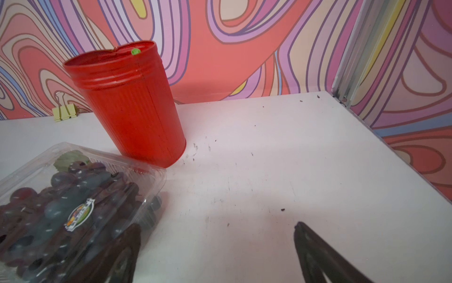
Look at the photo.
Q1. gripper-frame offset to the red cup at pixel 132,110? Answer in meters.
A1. 0.110 meters left, 0.031 meters up and 0.131 meters forward

